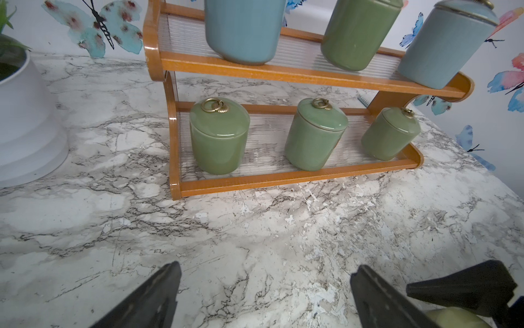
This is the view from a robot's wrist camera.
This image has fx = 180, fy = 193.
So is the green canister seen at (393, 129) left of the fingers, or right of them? right
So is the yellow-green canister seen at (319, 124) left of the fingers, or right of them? right
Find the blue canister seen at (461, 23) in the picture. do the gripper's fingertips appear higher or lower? lower
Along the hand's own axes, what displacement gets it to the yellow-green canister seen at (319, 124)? right: 3.0 inches, up: 0.9 inches, forward: 7.4 inches
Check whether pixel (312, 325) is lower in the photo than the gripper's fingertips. yes
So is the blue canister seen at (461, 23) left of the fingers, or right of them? right
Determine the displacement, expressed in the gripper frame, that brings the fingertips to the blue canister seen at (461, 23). right: 10.1 inches, up: 5.4 inches, forward: 9.0 inches
